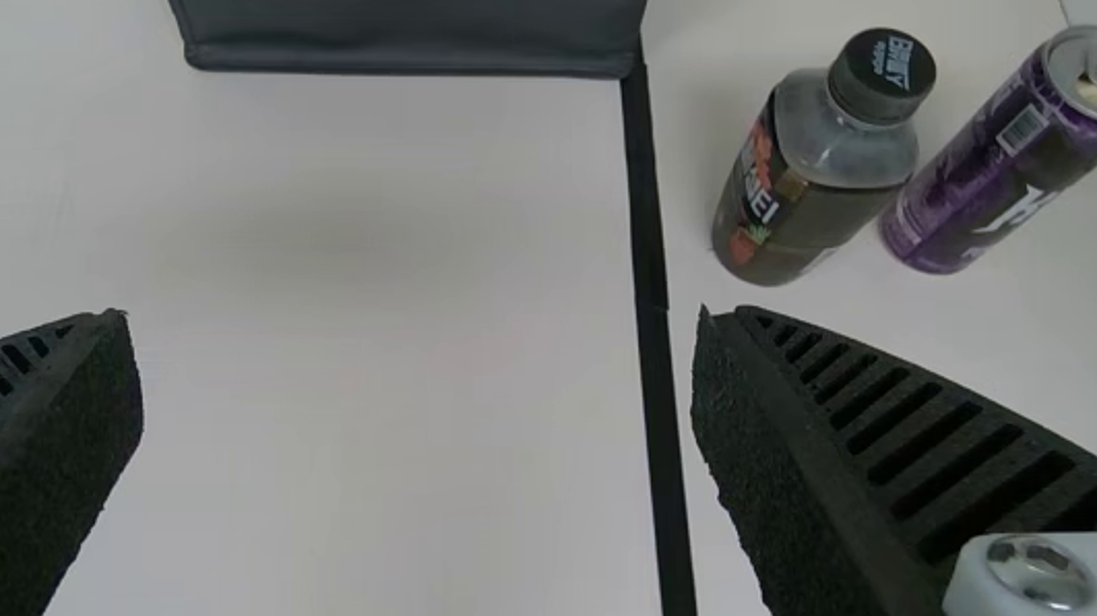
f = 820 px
110 mm: is the bottle wider than that? Return a boolean.
false
I'd like to know the distance between the bottle near column 815, row 158 and the purple can near column 1021, row 156. In millimetres, please. A rough figure will do.
106
